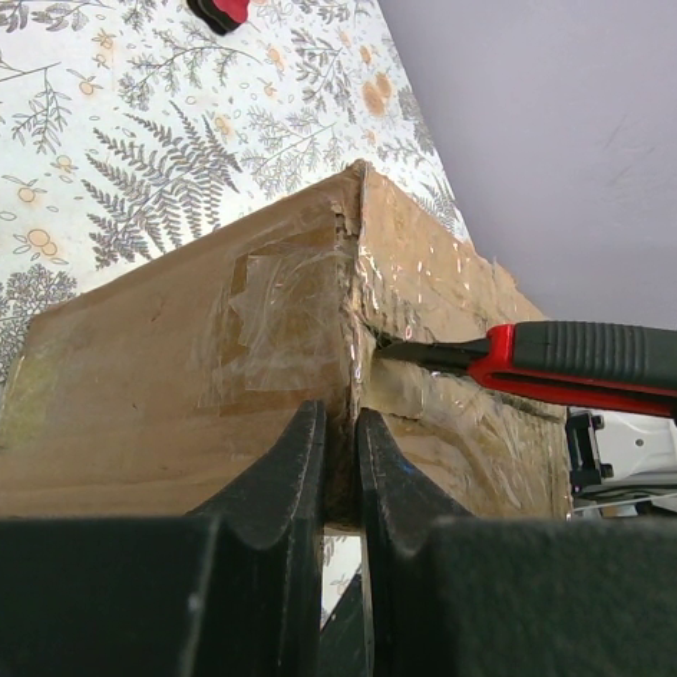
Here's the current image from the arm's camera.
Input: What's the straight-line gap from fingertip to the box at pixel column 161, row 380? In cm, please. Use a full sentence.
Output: Right now, the box at pixel column 161, row 380 is 7.3 cm from the gripper tips.
